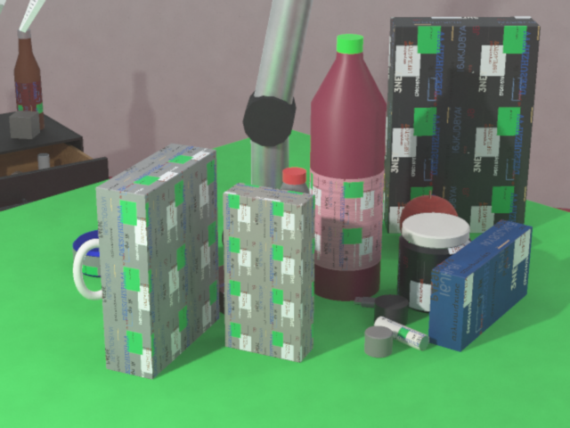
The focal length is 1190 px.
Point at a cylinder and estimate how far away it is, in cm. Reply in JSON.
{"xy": [378, 341], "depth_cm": 128.5}
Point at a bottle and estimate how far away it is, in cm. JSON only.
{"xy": [347, 176], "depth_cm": 136.8}
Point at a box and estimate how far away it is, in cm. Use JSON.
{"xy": [460, 116], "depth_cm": 156.5}
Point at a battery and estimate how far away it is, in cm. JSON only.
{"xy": [404, 333], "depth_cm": 131.4}
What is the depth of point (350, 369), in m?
1.27
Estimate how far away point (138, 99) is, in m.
4.18
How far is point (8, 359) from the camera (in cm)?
128.7
